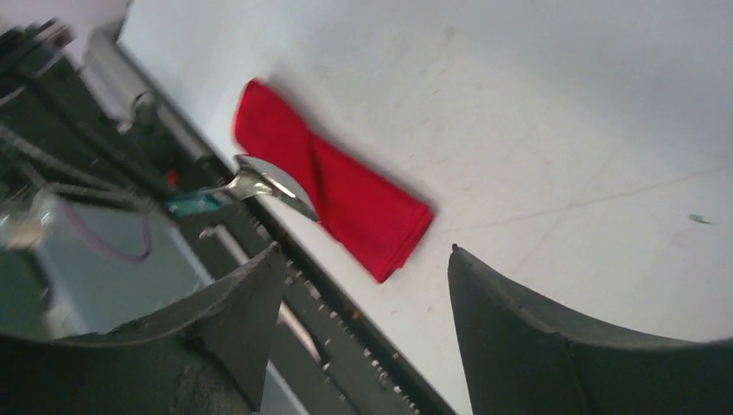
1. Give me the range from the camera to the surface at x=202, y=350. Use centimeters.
7 centimeters
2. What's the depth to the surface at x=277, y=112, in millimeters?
407 millimeters
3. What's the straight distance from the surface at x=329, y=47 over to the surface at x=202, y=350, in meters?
0.38 meters
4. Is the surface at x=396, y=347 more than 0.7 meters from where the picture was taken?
no
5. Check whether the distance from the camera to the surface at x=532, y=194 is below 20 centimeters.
no
